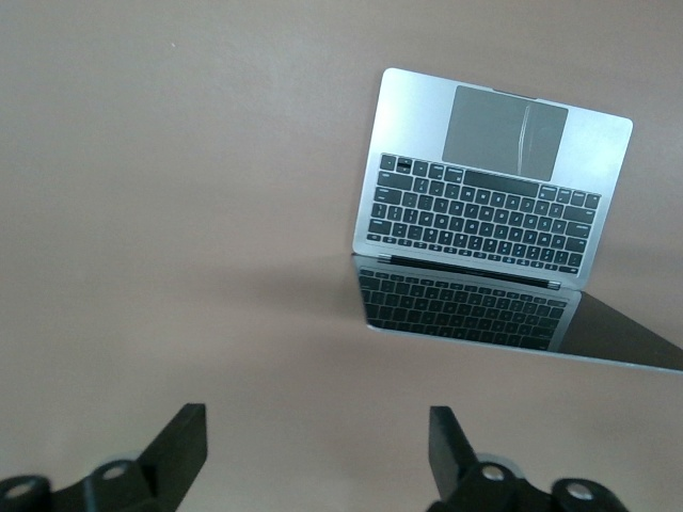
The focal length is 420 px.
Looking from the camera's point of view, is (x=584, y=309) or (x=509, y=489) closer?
(x=509, y=489)

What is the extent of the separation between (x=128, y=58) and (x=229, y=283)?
266 millimetres

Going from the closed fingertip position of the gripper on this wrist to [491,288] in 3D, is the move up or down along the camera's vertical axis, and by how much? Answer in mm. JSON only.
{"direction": "up", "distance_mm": 31}

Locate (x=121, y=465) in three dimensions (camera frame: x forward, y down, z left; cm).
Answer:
(10.8, 5.4, 5.9)

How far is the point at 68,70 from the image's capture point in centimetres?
43.5

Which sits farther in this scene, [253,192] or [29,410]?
[29,410]

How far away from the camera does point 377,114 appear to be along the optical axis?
1.513ft

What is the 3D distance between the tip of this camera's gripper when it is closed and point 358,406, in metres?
0.40

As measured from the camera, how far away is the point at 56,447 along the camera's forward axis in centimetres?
52.4

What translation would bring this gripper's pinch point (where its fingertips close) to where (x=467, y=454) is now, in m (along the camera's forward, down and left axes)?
(-0.047, -0.007, -0.045)

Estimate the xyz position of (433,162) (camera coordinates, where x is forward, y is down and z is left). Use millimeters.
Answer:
(476, -113, -103)

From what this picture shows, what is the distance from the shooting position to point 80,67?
0.43m

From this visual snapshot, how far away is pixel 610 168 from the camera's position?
1.617 ft

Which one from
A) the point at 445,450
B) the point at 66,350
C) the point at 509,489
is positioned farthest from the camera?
the point at 66,350

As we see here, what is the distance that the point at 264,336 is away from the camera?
1.676 ft

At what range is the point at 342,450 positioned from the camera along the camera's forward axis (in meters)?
0.55

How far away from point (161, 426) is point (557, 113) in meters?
0.62

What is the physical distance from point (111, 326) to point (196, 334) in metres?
0.10

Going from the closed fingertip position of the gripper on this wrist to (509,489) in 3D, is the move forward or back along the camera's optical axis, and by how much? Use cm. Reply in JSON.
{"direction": "back", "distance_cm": 6.4}

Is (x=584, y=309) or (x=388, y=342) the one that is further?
(x=388, y=342)

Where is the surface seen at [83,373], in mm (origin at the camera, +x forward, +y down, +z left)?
(506, 140, 322)

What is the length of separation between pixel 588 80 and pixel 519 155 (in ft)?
0.38

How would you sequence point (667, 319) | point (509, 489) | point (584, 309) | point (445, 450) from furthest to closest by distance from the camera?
point (667, 319), point (584, 309), point (445, 450), point (509, 489)

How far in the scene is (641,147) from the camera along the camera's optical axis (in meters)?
0.49

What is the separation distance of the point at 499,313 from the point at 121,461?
1.099ft

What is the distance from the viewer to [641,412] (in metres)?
0.57

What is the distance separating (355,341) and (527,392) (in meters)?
0.24
